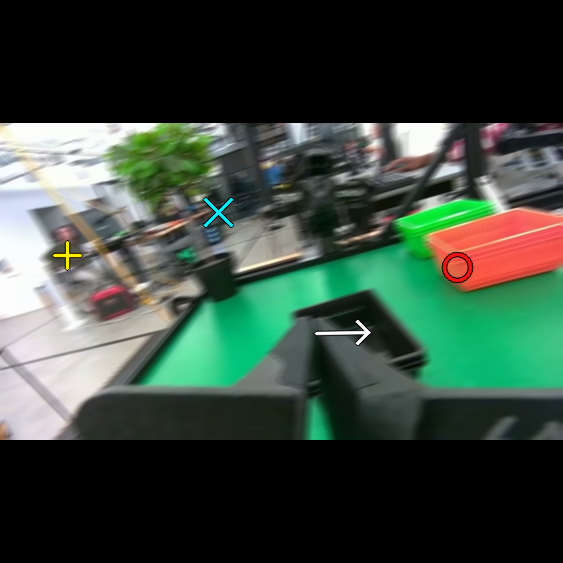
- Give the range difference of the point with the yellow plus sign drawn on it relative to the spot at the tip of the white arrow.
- The point with the yellow plus sign drawn on it is 326 cm farther back.
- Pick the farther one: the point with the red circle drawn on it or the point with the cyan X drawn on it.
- The point with the cyan X drawn on it is the more distant one.
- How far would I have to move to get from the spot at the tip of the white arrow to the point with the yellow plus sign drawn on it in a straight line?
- I get 440 cm.
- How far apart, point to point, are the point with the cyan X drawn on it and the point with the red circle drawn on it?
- My estimate is 478 cm.
